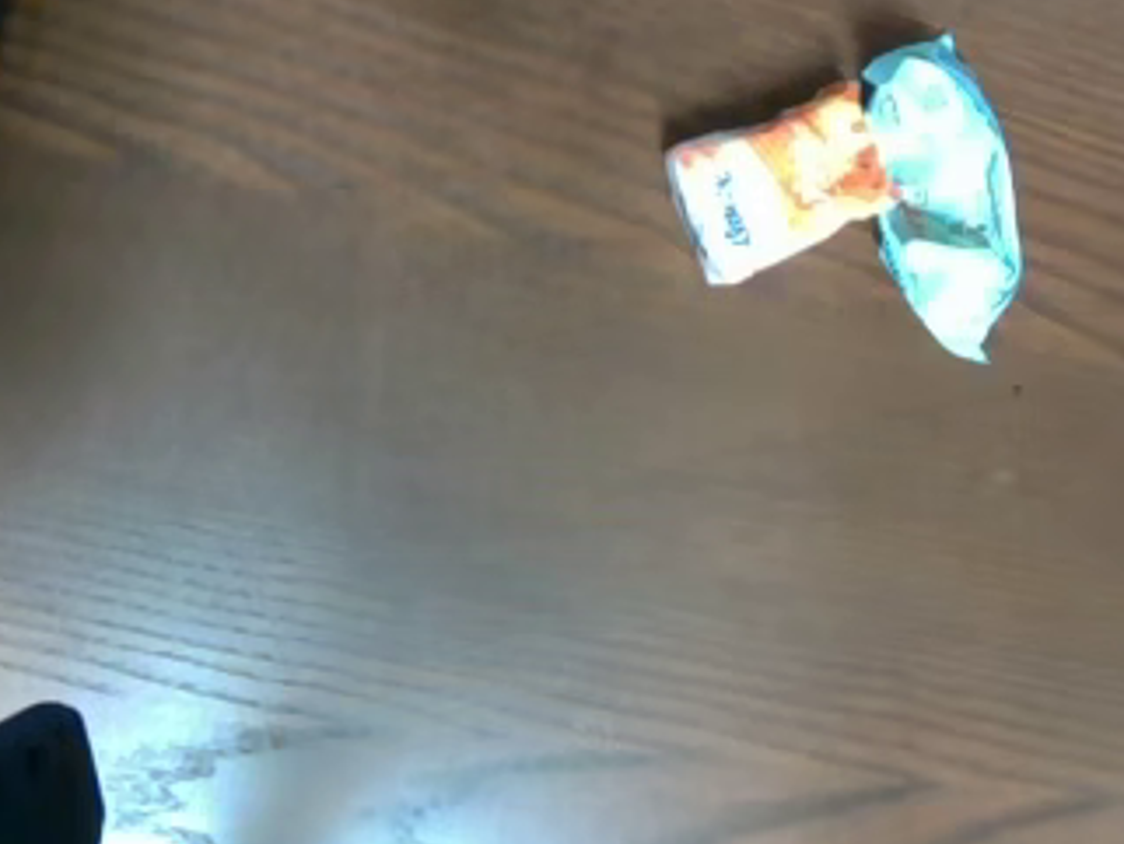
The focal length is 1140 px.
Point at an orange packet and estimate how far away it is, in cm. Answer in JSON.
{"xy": [779, 180], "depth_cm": 39.8}
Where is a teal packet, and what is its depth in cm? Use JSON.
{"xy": [950, 225], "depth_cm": 41.3}
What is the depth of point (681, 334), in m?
0.430
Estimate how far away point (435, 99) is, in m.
0.409
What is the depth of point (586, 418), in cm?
42.3
